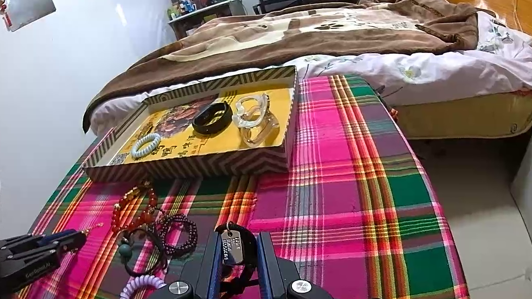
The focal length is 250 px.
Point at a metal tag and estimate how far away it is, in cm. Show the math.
Position in the image: (230, 239)
Opposite edges: (230, 230), (234, 265)
Span in pixels = √((234 - 230)² + (265 - 230)²) = 35 px
True span ≈ 1.7 cm
Depth = focal length × true span / span in pixels = 250 × 1.7 / 35 = 12.1 cm
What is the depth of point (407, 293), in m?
0.123
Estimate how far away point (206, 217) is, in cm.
23.5
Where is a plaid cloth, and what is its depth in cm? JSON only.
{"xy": [355, 212], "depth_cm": 18.7}
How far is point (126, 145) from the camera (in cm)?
42.3
